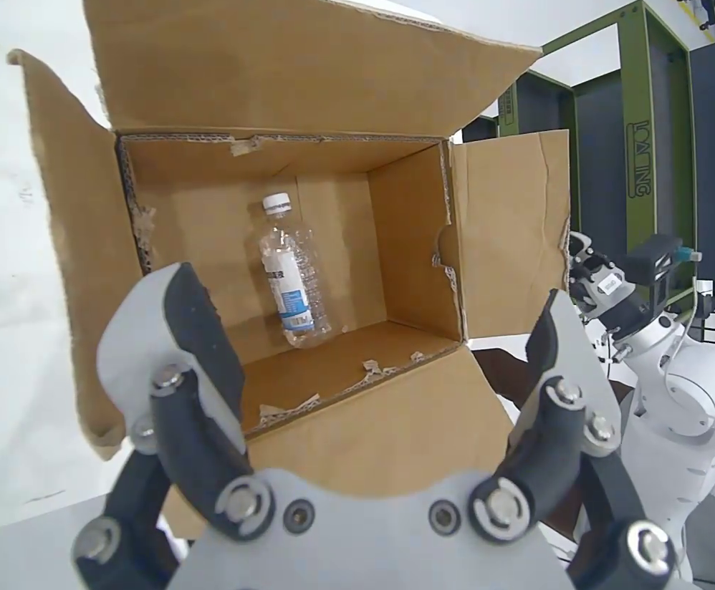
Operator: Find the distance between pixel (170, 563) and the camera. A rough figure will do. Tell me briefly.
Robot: In camera coordinates, pixel (170, 563) has a depth of 8 cm.
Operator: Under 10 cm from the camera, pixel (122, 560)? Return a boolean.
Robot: true
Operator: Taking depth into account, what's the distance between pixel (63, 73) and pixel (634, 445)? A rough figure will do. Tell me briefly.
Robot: Pixel (63, 73) and pixel (634, 445) are 78 cm apart.
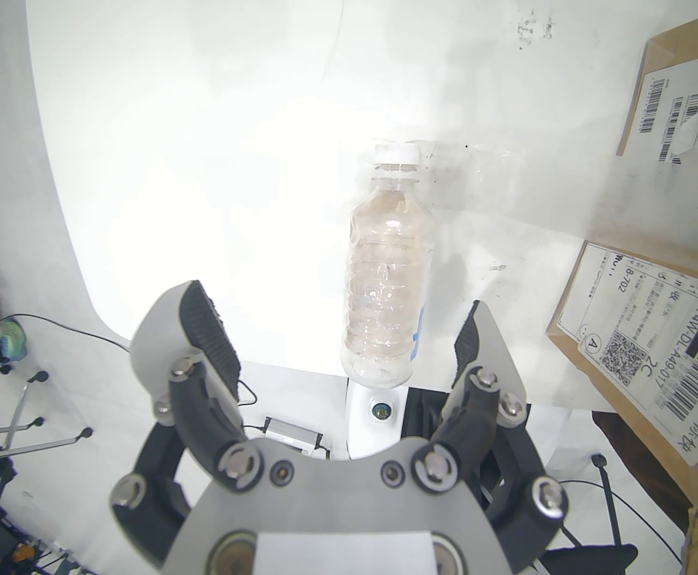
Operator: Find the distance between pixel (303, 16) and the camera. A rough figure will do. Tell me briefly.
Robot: In camera coordinates, pixel (303, 16) has a depth of 16 cm.
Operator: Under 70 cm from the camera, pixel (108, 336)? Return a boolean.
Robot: false
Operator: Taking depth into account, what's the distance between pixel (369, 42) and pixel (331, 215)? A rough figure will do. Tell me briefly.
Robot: Pixel (369, 42) and pixel (331, 215) are 12 cm apart.
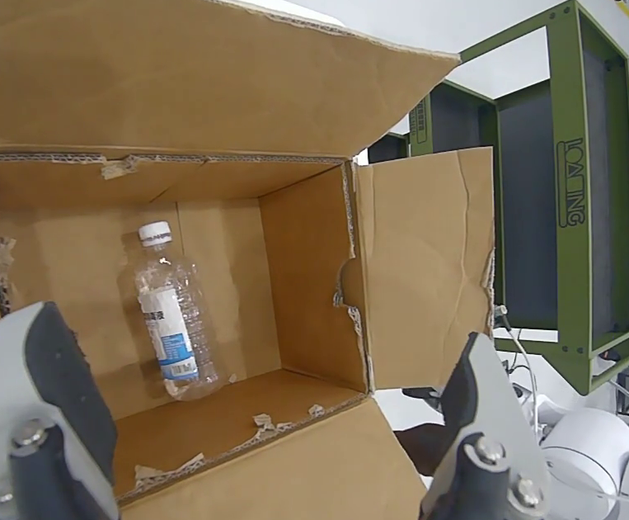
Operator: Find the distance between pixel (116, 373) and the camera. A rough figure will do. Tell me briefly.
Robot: In camera coordinates, pixel (116, 373) has a depth of 38 cm.
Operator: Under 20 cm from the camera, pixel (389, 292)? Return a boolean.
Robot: false
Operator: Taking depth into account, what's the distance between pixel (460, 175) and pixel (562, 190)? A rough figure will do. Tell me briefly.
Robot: Pixel (460, 175) and pixel (562, 190) are 53 cm apart.
